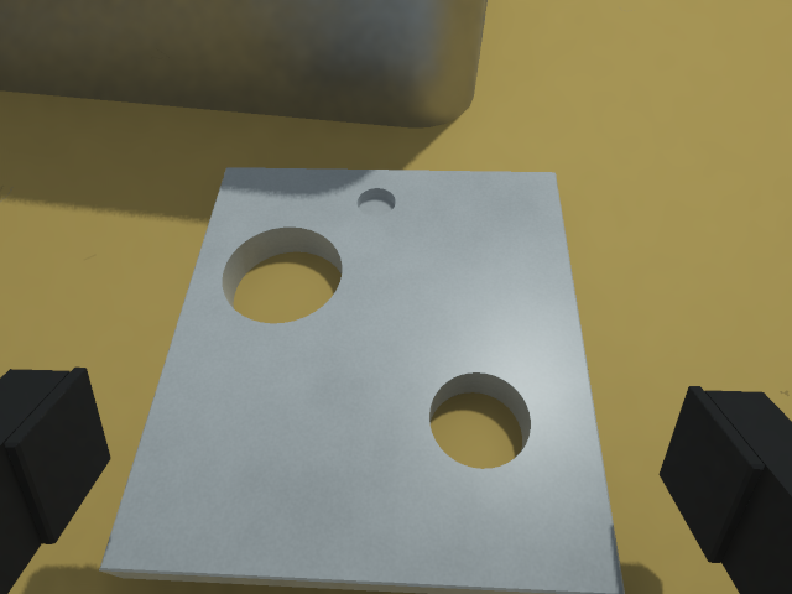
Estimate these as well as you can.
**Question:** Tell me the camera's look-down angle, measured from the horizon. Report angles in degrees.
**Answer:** 56

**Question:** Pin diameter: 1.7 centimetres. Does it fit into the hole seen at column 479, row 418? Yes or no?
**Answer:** yes

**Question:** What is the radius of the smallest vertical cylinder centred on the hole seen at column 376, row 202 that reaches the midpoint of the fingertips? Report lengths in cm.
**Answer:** 8.4

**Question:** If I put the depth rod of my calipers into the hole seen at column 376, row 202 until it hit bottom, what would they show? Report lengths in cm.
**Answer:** 0.4

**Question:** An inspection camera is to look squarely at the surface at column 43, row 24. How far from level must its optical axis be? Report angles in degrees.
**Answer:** 0

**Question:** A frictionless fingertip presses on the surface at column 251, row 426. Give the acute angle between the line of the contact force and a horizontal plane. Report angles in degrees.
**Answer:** 90

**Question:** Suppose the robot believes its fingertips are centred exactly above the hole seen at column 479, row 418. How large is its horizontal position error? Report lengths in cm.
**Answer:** 2.4

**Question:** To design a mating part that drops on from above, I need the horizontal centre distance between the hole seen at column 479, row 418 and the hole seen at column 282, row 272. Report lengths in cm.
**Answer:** 6.9

